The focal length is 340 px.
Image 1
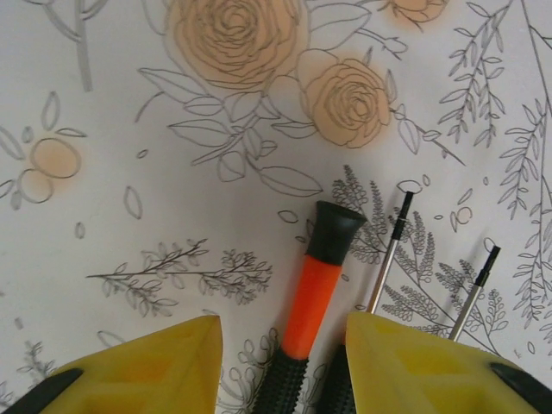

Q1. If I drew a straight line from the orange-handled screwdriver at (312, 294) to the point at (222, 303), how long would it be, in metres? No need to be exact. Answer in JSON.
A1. {"result_m": 0.03}

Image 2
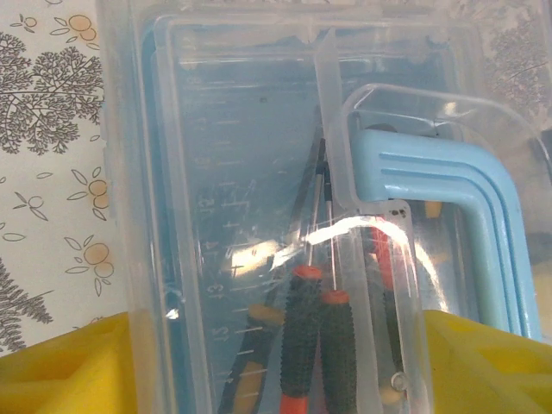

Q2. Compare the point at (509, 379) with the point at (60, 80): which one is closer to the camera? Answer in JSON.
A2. {"result": "point at (509, 379)"}

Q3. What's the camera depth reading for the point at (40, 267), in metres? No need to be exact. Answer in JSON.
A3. {"result_m": 0.18}

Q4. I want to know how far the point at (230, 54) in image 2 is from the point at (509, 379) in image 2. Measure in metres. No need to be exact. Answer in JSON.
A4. {"result_m": 0.20}

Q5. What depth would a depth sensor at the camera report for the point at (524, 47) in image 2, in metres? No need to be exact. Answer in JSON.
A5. {"result_m": 0.29}

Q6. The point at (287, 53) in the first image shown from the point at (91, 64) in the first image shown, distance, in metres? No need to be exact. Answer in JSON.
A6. {"result_m": 0.06}

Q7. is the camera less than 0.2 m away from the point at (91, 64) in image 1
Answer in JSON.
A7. {"result": true}

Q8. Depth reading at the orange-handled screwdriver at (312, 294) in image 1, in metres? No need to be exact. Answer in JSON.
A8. {"result_m": 0.10}

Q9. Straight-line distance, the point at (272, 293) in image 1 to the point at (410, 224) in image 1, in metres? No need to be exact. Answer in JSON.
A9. {"result_m": 0.05}

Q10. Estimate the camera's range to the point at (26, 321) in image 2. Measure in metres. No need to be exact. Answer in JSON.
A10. {"result_m": 0.18}

